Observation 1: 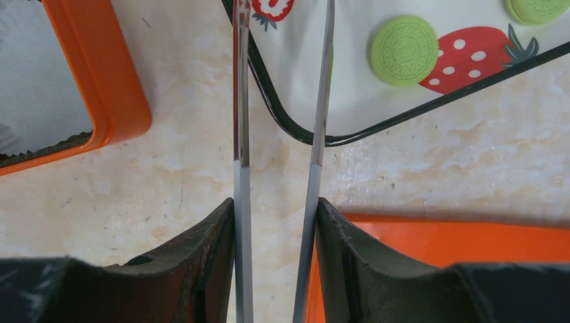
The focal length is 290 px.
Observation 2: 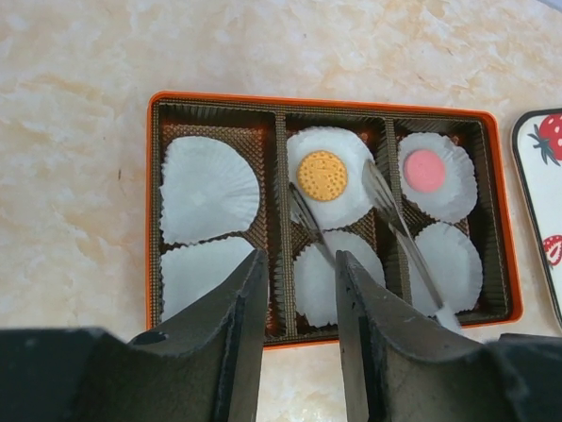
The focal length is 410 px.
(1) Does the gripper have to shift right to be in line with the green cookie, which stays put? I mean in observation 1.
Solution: yes
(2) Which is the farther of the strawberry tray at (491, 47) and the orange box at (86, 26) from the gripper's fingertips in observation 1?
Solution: the strawberry tray
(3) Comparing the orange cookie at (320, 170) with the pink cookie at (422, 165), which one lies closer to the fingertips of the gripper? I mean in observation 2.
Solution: the orange cookie
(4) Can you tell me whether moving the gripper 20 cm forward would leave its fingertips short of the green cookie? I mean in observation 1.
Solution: no
